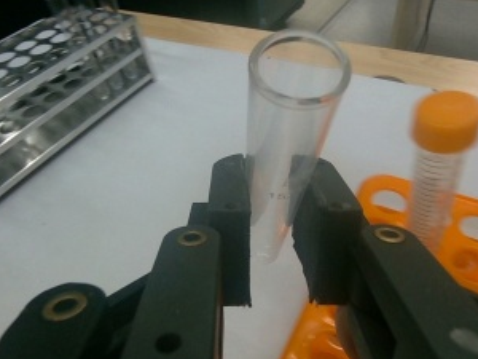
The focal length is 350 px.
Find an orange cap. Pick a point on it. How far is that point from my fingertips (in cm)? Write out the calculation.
Where the fingertips would meet: at (272, 208), depth: about 11.2 cm
Orange cap: at (450, 112), depth: about 11.0 cm
Forward = object depth - fingertip depth = 11.0 - 11.2 = -0.2 cm
Right of the fingertips: about 5.7 cm
Down from the fingertips: about -3.1 cm
Total distance = sqrt(forward^2 + right^2 + down^2) = sqrt((-0.2)^2 + 5.7^2 + (-3.1)^2) = 6.5 cm
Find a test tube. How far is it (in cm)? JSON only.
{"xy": [298, 64], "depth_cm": 7.2}
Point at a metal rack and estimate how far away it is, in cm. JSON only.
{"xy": [2, 109], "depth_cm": 29.2}
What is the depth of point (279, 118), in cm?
6.7
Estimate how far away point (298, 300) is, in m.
0.209
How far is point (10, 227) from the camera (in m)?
0.275
